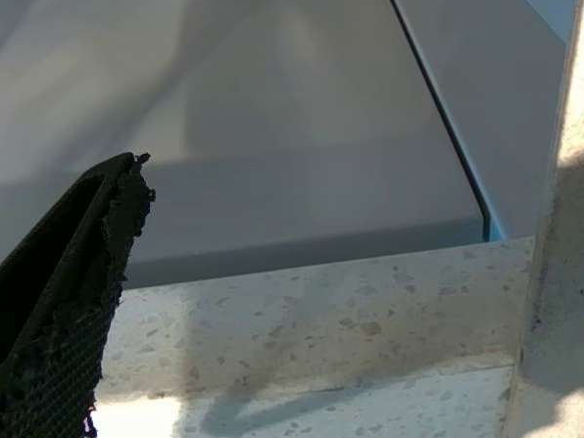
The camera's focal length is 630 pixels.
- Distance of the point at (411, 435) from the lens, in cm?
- 16.7 cm
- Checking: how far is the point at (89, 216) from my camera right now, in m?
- 0.103 m
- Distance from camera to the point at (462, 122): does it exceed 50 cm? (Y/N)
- N
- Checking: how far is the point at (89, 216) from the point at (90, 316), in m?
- 0.016 m
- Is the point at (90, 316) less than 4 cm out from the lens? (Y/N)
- N
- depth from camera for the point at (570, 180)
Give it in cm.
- 10.4 cm
